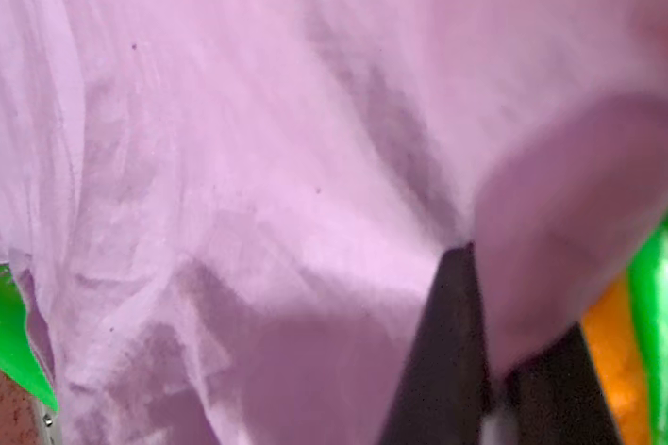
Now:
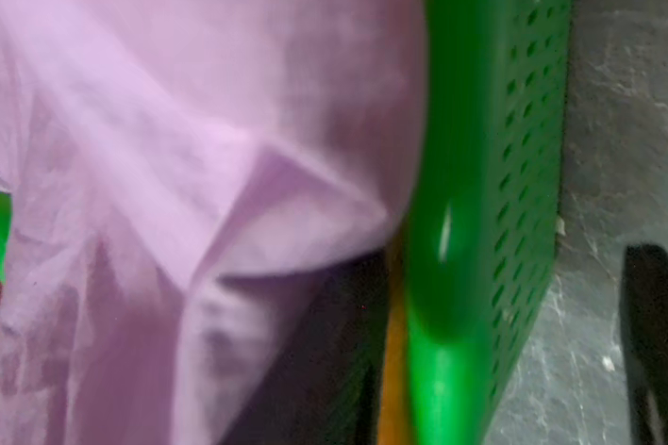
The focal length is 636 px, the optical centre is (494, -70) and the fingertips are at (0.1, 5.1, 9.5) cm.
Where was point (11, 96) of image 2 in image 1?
[38, 138]
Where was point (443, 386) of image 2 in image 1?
out of view
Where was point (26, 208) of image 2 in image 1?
[93, 250]
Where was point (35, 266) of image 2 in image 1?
[111, 310]
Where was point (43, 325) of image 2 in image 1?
[133, 370]
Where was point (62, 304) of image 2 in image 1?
[153, 343]
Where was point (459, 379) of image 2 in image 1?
out of view
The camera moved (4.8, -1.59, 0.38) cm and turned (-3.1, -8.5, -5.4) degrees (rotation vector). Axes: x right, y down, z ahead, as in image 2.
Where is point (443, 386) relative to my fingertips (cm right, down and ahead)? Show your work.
Match in image 1: out of view, so can't triangulate
Depth ≈ 9.9 cm
Right of the camera ≈ -0.8 cm
Down from the camera ≈ 6.7 cm
From the fingertips = (right, down, depth) − fingertips = (-0.8, 6.7, 9.9) − (0.1, 5.1, 9.5) = (-0.9, 1.6, 0.4) cm
If I closed now, would that point be between the fingertips? maybe
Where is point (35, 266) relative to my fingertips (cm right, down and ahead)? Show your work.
Match in image 1: (111, 310)
Lens distortion: small
With the camera's turn undone = (111, 310) rotated by (3.1, 8.5, 5.4) degrees = (210, 209)
Parallax in x = 210 − 35 = 175 px
Pixels from centre = 210 − 494 = -284 px
Depth = (focal length × move right − pixels from centre × move ahead) ÷ parallax = (636 × 4.8 − (-284) × 0.38) ÷ 175 = (3052.8 − (-107.92)) ÷ 175 = 3160.72 ÷ 175 = 18.1 cm
Right of the camera ≈ -13.1 cm
Down from the camera ≈ 9.0 cm
From the fingertips = (right, down, depth) − fingertips = (-13.1, 9.0, 18.1) − (0.1, 5.1, 9.5) = (-13.2, 3.9, 8.6) cm
If I closed now, would that point be between the fingertips? no
